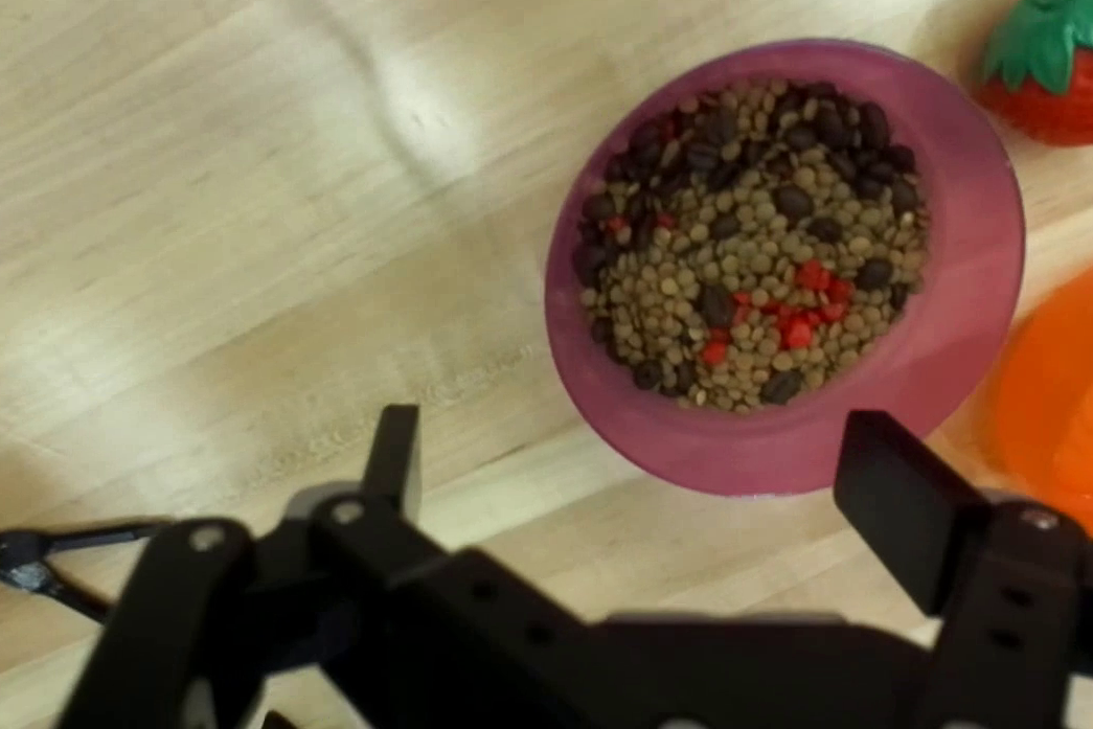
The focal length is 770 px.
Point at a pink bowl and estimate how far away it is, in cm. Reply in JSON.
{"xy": [763, 453], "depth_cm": 22.6}
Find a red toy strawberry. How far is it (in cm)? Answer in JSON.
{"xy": [1073, 47], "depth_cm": 18.2}
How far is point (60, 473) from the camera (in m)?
0.272
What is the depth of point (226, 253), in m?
0.243
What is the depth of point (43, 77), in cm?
22.7
